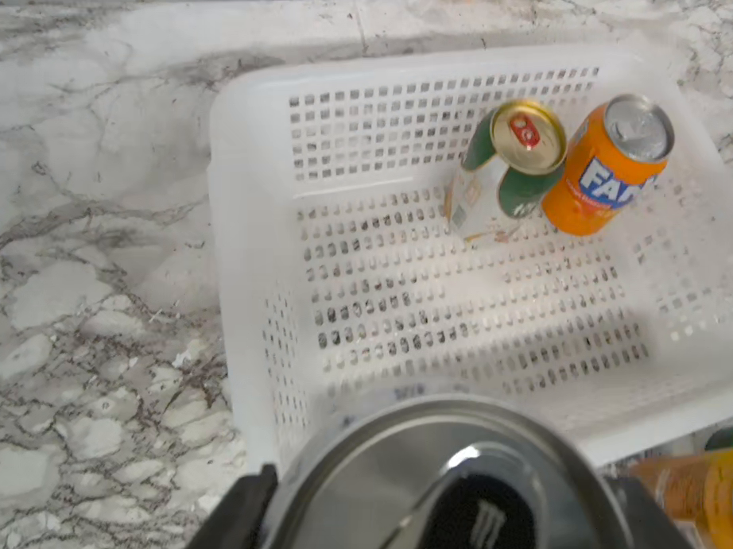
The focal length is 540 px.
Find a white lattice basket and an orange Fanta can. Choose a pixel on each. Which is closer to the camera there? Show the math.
White lattice basket: pixel (634, 331), depth ≈ 43.4 cm
Orange Fanta can: pixel (624, 139), depth ≈ 36.6 cm
Comparison: 36.6 < 43.4
Closer to the camera: orange Fanta can
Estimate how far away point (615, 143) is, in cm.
36.3
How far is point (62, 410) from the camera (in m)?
0.331
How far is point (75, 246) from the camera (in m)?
0.373
